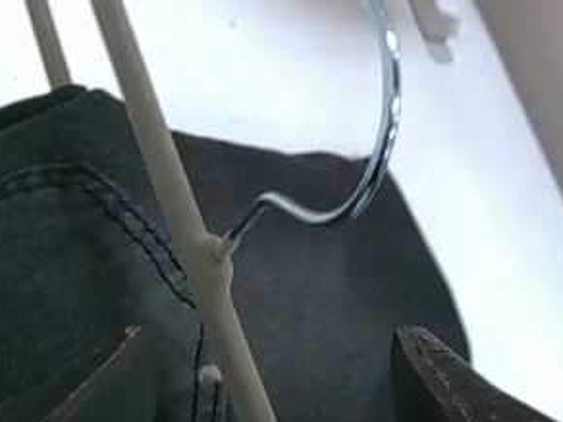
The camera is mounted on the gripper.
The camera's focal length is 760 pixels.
1. Distance of pixel (540, 45) from the lens? (in millimeters)
About 666 millimetres.
2. Depth order question: does pixel (465, 372) come after pixel (24, 322) going away from the camera? (yes/no)
No.
3. Has pixel (22, 56) got more than 100 millimetres of space between it and the camera? (yes/no)
Yes.
4. Please tell me the depth of pixel (554, 288) as seen from the camera. (in millimeters)
About 553 millimetres.
